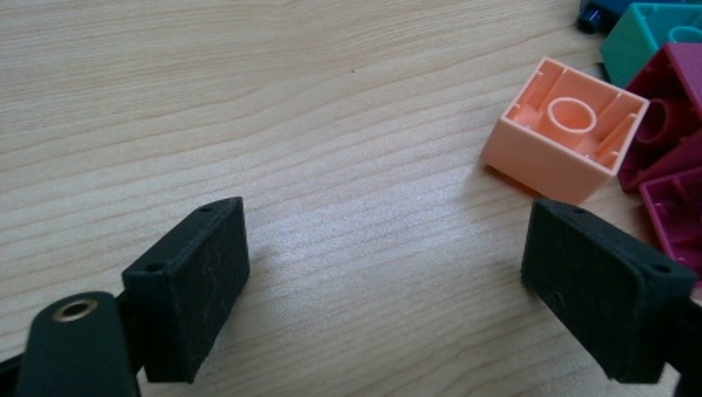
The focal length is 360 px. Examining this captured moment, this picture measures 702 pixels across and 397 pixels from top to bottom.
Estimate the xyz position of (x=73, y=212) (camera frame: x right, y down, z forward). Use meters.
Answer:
(-0.087, 0.004, 0.111)

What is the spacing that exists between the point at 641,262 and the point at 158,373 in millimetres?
84

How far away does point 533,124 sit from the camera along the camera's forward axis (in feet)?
0.363

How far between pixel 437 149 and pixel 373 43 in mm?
57

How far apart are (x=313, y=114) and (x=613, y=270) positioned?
0.327 ft

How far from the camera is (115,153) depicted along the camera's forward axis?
4.80 inches

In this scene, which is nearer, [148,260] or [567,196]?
[148,260]

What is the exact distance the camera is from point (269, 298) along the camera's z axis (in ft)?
0.325

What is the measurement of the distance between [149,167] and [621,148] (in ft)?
0.458

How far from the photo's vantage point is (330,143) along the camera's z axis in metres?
0.124

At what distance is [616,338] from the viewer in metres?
0.062

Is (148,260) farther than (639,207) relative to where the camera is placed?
No

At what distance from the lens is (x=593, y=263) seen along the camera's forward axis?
67mm

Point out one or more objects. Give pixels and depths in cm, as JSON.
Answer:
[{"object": "teal brick", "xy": [654, 32], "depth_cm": 12.6}, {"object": "peach brick", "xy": [562, 128], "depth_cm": 9.8}]

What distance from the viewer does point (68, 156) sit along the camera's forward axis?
4.77 inches

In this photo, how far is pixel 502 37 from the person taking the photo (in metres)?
0.150

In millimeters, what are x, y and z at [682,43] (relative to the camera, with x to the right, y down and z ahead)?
(93, -44, 101)

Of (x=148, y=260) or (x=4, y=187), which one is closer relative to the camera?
(x=148, y=260)
